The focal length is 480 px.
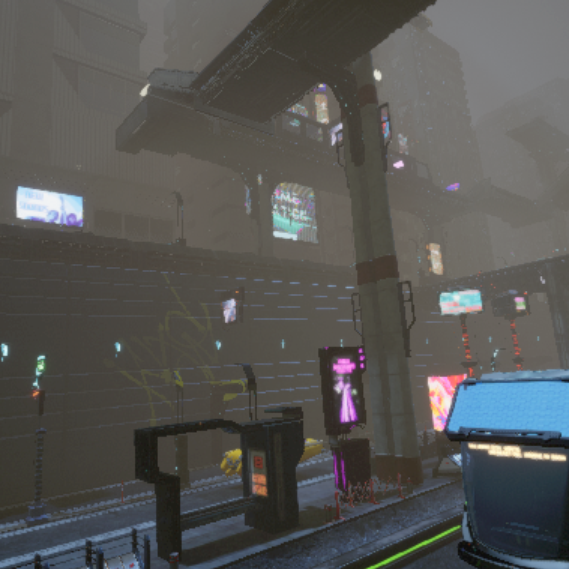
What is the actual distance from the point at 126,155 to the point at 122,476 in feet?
102

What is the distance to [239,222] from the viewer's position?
48.2 meters

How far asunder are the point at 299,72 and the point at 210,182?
28301 mm

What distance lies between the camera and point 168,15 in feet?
217

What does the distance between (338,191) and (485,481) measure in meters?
42.1

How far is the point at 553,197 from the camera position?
69.4 meters

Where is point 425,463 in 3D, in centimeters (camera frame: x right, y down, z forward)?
(748, 936, 2550)

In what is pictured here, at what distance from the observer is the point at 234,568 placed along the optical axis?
14034 mm

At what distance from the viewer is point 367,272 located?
2333 centimetres

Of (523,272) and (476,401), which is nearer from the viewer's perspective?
(476,401)

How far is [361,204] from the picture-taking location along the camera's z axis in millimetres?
23997

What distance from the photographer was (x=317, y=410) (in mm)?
36428

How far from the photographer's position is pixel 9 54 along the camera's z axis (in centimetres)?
4161

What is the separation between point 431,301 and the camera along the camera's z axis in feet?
145

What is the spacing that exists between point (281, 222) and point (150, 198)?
45.7 ft

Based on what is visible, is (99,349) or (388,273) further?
(99,349)

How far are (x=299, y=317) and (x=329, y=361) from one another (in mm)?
17094

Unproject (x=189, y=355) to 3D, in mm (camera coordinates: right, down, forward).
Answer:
(-5930, 4395, 30700)

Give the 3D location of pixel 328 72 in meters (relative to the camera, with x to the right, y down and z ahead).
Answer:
(2.18, -10.49, 23.31)

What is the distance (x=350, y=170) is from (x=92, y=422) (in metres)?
19.1

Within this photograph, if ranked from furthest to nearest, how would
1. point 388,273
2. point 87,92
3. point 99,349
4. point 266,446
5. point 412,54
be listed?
point 412,54, point 87,92, point 99,349, point 388,273, point 266,446

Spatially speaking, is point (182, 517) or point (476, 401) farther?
point (182, 517)

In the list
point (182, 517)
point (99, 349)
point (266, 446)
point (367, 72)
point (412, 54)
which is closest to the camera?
point (182, 517)
